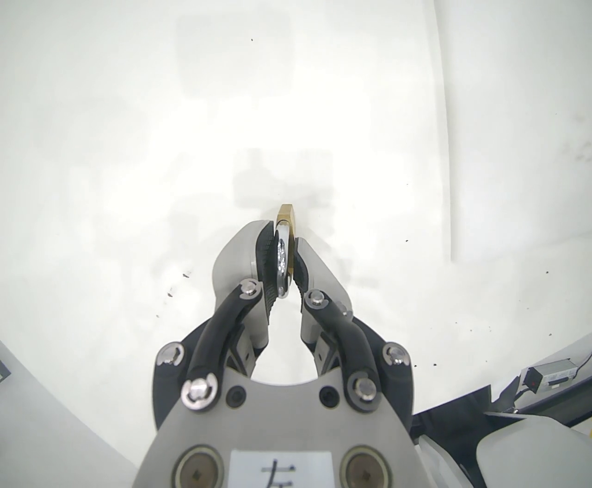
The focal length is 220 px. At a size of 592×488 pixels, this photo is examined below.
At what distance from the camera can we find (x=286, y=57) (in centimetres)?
12.8

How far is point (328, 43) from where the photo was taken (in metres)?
0.13

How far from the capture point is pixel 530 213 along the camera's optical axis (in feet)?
0.53

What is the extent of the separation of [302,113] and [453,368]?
10.98 inches

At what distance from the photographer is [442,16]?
119 millimetres

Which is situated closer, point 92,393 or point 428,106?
point 428,106

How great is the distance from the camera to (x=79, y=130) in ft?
0.46

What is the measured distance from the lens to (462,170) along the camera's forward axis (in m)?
0.15

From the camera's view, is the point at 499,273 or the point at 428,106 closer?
the point at 428,106

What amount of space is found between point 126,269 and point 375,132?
0.21 metres

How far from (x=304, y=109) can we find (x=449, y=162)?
4.17 inches

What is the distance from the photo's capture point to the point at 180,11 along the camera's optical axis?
11.8 cm

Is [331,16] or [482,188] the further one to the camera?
[482,188]

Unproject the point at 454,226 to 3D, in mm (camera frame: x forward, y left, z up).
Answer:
(165, -127, 13)

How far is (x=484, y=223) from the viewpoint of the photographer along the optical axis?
0.16 m

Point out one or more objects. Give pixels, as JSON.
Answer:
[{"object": "lock", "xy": [286, 216]}]

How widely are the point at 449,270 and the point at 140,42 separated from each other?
0.27 m

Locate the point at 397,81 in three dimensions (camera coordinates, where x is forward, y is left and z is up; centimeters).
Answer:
(13.2, -6.8, 10.1)
